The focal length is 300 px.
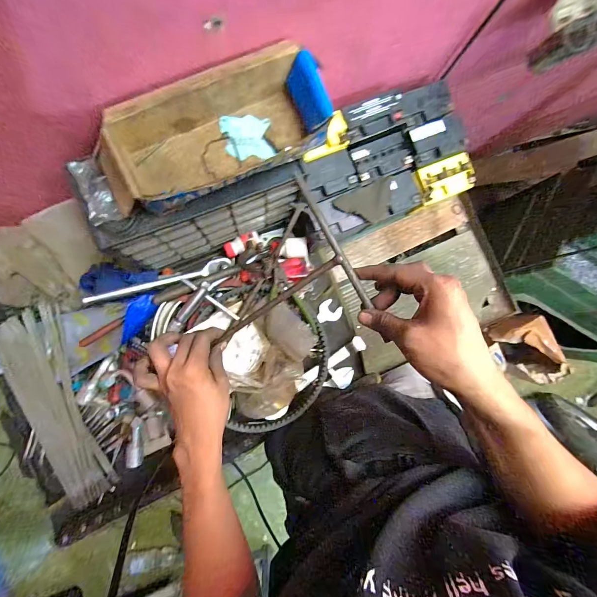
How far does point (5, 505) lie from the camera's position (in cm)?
118.9

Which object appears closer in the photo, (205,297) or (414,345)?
(414,345)

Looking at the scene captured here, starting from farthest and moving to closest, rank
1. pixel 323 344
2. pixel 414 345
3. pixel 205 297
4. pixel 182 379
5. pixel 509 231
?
pixel 509 231 → pixel 323 344 → pixel 205 297 → pixel 182 379 → pixel 414 345

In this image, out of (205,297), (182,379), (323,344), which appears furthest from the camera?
(323,344)

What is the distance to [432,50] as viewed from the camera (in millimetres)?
543

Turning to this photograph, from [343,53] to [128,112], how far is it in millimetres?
340

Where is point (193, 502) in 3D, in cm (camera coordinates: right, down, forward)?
(-11.7, 22.6, 32.8)

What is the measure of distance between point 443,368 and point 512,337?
1.008 m

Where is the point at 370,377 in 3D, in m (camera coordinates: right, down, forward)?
(0.146, 0.161, 0.610)

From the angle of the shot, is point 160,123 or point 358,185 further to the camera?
point 358,185

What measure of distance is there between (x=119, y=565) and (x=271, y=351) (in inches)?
49.72

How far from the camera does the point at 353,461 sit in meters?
0.380

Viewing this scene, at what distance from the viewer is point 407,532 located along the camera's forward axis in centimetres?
26.0

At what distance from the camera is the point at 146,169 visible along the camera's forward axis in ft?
1.313

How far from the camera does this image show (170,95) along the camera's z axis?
0.347 m

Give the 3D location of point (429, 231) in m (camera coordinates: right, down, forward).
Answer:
(0.286, -0.147, 0.666)

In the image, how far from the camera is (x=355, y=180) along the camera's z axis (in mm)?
545

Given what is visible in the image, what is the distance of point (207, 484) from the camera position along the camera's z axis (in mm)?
336

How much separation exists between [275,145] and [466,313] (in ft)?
1.051

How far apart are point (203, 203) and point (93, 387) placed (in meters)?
0.387

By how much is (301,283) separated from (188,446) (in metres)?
0.227

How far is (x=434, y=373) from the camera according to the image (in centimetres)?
25.1

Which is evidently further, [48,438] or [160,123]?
[48,438]
